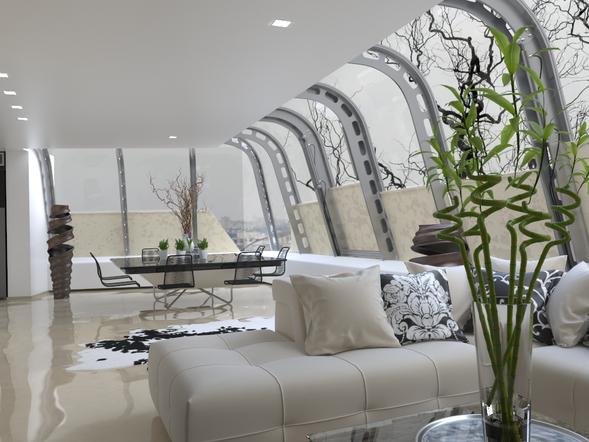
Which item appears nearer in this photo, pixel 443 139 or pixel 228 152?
pixel 443 139

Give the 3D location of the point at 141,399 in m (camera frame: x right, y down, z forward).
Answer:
(-1.12, 1.30, 3.73)

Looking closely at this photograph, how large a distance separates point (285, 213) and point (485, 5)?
7.37m

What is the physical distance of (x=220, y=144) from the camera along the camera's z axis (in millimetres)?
9817

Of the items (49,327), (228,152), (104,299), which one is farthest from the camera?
(228,152)

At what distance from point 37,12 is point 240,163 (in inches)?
307

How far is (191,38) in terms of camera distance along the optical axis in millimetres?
4444

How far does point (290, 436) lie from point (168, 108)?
17.8ft

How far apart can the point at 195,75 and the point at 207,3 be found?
5.77 ft

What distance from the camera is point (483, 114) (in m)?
5.37

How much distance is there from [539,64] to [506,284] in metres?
2.25

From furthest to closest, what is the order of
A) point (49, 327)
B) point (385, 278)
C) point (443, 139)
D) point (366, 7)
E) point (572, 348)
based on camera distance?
point (49, 327) → point (443, 139) → point (366, 7) → point (385, 278) → point (572, 348)

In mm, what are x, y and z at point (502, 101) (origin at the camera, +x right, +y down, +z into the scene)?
(754, -435, 1849)

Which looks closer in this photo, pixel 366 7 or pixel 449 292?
pixel 449 292

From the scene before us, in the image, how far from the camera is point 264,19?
13.4 feet

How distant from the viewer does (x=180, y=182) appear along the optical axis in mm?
11530

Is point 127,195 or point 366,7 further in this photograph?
point 127,195

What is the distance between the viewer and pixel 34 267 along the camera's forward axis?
33.6 feet

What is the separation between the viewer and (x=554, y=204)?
4607 millimetres

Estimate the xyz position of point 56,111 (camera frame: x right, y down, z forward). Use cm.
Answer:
(-322, -148, 691)

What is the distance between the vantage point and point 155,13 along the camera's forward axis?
3925 mm

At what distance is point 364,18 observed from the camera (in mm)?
4128

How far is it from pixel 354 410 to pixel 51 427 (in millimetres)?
1979
